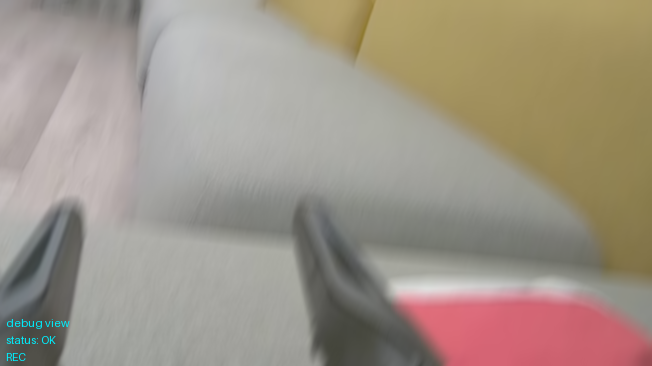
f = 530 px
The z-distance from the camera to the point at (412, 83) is 135cm.
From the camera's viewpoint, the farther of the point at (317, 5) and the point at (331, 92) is the point at (317, 5).
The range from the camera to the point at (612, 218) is 81cm.
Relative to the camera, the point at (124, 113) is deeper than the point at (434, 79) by 33cm.
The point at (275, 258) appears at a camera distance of 37cm.
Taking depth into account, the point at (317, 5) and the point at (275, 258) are 173cm apart.
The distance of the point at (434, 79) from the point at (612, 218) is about 55cm.
